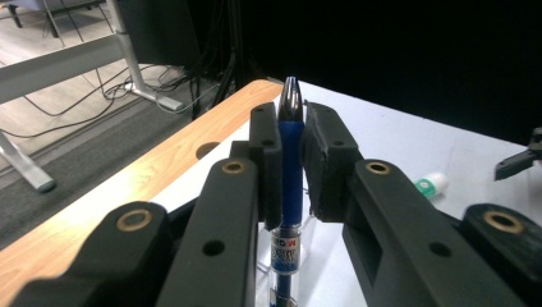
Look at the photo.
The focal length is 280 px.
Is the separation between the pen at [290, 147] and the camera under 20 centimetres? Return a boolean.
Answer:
true
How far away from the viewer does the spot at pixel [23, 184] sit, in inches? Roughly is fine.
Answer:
Estimated at 47 inches.
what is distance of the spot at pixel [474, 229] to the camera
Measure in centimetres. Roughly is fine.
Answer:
The spot at pixel [474, 229] sits about 6 centimetres away.
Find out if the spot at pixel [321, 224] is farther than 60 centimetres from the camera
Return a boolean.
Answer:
false
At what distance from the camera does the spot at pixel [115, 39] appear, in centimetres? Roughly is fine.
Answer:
The spot at pixel [115, 39] sits about 154 centimetres away.
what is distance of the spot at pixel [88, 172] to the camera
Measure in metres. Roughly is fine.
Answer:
Approximately 1.27 metres.
